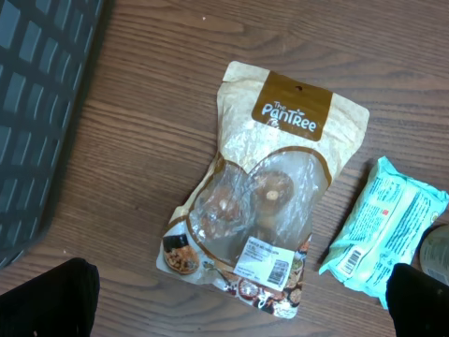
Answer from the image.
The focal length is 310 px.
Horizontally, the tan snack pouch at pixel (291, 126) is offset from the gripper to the right.
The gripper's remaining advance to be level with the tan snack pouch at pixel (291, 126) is 20.4 centimetres.
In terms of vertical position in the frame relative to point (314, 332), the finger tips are further up.
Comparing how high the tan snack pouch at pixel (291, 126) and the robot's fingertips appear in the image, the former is higher.
